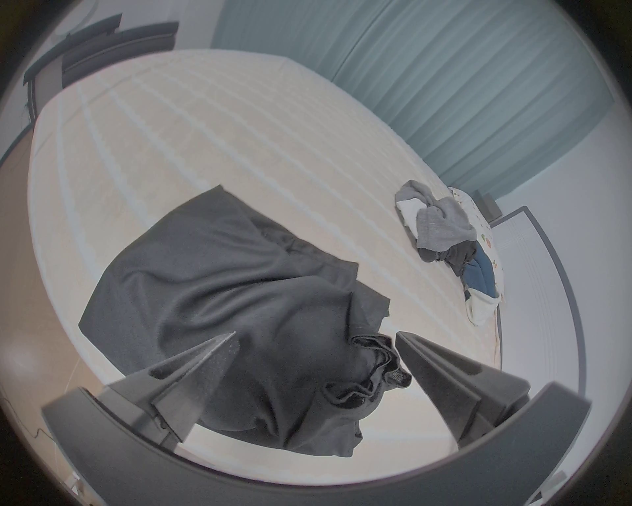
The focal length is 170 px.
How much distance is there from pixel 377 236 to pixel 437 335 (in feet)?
0.808

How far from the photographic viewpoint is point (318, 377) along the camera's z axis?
14.9cm

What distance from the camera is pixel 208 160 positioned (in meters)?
0.197

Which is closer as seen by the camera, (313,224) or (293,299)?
(293,299)

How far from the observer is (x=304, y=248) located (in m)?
0.200

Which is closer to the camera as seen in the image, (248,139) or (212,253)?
(212,253)

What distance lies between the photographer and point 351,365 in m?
0.166

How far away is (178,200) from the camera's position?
0.525 feet

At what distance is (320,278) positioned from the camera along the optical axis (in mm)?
191

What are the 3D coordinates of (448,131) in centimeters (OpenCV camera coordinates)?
(101.9, -92.8, 91.6)

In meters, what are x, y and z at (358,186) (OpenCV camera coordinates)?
(0.092, -0.141, 0.340)

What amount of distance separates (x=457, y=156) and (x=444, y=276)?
4.326ft

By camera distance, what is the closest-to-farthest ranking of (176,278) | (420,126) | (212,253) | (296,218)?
(176,278), (212,253), (296,218), (420,126)

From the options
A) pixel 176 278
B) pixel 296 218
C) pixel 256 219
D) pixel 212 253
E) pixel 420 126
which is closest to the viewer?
pixel 176 278

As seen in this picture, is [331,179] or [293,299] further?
[331,179]

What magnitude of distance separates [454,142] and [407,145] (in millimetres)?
567

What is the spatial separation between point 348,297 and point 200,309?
0.513 ft

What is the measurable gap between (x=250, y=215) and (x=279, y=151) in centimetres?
15.9

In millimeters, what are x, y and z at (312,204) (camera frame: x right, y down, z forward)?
(-4, -74, 253)

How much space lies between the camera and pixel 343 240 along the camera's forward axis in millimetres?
254

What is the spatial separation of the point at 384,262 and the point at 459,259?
0.310 metres

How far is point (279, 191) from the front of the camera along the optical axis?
233 mm

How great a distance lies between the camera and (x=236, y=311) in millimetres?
136
